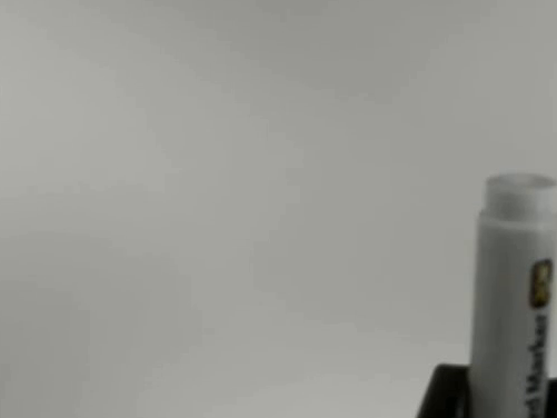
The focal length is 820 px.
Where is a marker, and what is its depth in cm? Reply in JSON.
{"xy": [517, 231], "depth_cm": 14.0}
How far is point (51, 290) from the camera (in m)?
0.290
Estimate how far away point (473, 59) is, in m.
0.374
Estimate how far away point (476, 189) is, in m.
0.346
